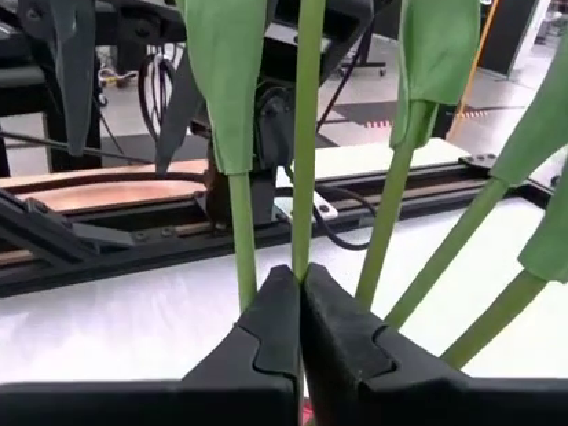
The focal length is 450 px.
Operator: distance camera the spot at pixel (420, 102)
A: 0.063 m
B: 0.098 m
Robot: B: 0.098 m
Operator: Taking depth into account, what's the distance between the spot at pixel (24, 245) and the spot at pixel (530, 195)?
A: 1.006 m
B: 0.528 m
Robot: B: 0.528 m
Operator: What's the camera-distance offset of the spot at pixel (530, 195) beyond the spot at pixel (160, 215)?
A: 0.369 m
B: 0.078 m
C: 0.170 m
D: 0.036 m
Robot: C: 0.170 m
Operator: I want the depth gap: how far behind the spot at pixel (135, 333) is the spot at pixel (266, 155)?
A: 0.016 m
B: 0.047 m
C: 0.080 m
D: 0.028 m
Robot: B: 0.047 m
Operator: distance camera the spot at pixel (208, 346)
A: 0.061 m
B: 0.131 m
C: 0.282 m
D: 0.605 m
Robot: C: 0.282 m
